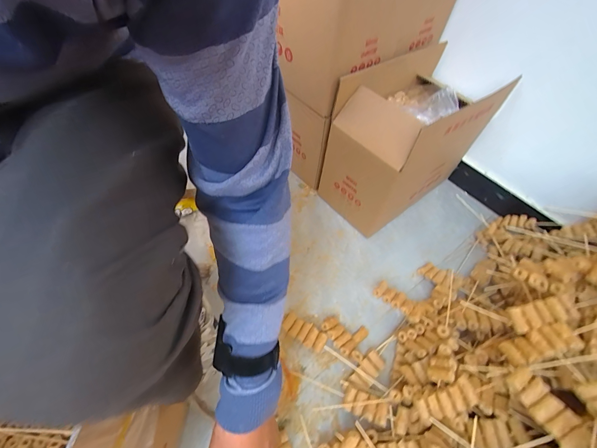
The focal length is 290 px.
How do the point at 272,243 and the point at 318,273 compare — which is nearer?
the point at 272,243

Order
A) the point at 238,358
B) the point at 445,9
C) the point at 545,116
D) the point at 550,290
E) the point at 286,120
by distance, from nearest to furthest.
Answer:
the point at 286,120
the point at 238,358
the point at 550,290
the point at 545,116
the point at 445,9

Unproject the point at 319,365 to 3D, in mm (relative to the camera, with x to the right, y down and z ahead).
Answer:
(41, 272, 554)

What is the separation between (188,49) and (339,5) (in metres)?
0.401

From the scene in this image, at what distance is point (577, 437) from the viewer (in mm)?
358

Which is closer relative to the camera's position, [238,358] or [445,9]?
[238,358]

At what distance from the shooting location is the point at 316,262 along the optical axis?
2.273 feet

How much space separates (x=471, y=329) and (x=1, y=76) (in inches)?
27.08

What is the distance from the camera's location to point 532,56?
52.4 centimetres

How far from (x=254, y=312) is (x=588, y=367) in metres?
0.477

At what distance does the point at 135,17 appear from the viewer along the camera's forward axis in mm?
174

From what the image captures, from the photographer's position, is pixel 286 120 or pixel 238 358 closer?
pixel 286 120

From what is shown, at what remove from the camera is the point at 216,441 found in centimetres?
32.3

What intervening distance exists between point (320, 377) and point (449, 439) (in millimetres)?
218

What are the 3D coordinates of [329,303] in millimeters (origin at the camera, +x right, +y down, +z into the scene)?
(68, 175, 634)

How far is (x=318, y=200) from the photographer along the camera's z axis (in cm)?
80.5

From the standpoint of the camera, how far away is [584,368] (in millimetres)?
405

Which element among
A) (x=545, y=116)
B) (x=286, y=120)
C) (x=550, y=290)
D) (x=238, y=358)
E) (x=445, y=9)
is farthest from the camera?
(x=445, y=9)

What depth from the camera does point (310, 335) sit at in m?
0.567

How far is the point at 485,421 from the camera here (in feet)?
1.448

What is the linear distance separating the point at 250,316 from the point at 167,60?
0.758 ft

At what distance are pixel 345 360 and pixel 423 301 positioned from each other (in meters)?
0.214

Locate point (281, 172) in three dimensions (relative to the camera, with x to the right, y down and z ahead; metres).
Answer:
(-0.016, -0.047, 0.261)
